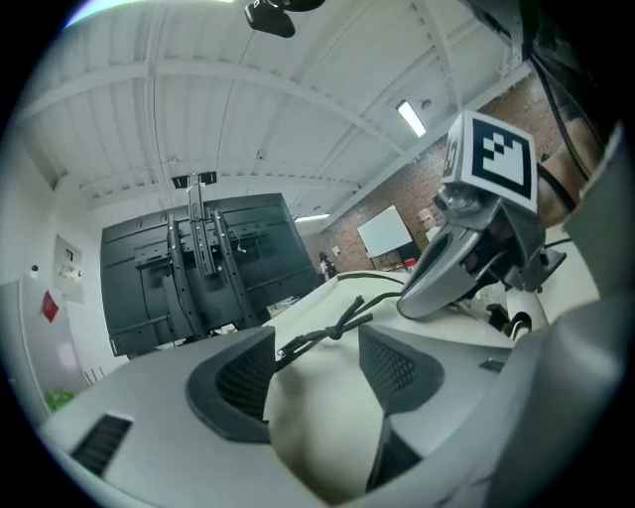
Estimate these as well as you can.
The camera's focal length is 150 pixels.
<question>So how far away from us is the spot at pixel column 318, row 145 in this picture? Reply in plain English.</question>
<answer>The spot at pixel column 318, row 145 has a depth from the camera of 2.255m.</answer>
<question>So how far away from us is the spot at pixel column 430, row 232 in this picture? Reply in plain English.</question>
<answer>The spot at pixel column 430, row 232 has a depth from the camera of 2.786m.</answer>
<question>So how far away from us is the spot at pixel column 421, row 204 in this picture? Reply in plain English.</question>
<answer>The spot at pixel column 421, row 204 has a depth from the camera of 3.137m.</answer>
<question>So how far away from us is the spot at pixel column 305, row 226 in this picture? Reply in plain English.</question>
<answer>The spot at pixel column 305, row 226 has a depth from the camera of 5.355m.</answer>
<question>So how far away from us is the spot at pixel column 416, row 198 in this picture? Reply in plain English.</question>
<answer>The spot at pixel column 416, row 198 has a depth from the camera of 3.189m.</answer>
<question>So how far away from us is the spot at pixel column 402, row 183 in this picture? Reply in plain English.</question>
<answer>The spot at pixel column 402, row 183 has a depth from the camera of 3.333m.</answer>
